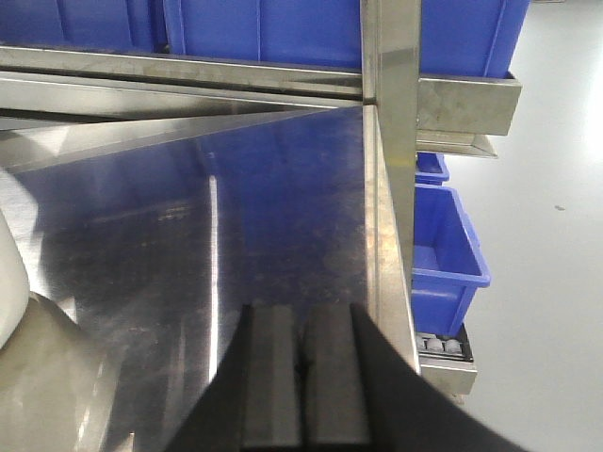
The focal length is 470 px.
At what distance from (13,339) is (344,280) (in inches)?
7.66

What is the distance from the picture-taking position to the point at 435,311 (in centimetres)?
100.9

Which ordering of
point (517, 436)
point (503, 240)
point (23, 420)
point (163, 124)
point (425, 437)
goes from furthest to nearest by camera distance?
point (503, 240)
point (517, 436)
point (163, 124)
point (23, 420)
point (425, 437)

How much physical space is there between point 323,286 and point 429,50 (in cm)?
42.1

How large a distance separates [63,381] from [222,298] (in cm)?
9.2

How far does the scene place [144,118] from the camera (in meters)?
0.61

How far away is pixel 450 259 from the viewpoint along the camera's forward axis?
1147 mm

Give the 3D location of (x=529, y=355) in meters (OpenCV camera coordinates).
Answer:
(0.601, 0.382, 1.238)

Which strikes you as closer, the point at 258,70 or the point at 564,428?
the point at 258,70

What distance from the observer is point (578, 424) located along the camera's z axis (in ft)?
3.50

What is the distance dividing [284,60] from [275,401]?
22.89 inches

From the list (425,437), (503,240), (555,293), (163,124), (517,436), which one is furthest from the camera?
(503,240)

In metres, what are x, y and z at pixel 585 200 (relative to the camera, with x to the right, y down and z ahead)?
(1.099, -0.042, 1.821)

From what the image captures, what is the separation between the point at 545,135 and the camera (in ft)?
7.47

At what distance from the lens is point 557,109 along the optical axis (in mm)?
2514

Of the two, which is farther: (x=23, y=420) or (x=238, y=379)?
(x=23, y=420)

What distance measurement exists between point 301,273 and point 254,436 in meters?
0.23

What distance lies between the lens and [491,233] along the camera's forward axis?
66.28 inches

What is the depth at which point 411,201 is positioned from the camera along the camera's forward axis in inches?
24.72

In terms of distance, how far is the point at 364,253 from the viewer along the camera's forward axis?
317mm

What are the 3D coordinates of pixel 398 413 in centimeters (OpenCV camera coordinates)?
(1.5, 3.1, 7.2)

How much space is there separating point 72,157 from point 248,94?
223 mm

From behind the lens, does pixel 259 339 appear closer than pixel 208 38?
Yes
